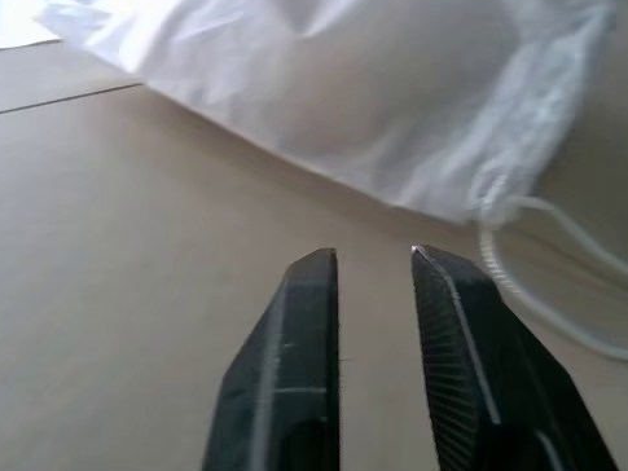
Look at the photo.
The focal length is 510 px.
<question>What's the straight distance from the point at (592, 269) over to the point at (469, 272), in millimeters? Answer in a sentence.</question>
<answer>The point at (469, 272) lies at a distance from the point at (592, 269) of about 112 mm.</answer>
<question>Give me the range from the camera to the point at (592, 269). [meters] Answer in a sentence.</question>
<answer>Measured from the camera, the point at (592, 269) is 0.166 m away.</answer>
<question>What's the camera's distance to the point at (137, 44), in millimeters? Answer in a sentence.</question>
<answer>The point at (137, 44) appears at a camera distance of 191 mm.</answer>
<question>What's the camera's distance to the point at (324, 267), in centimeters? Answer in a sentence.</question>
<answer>The range from the camera to the point at (324, 267) is 8.0 cm.</answer>
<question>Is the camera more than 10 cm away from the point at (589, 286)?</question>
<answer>yes</answer>
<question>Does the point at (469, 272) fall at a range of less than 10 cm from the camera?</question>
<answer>yes</answer>
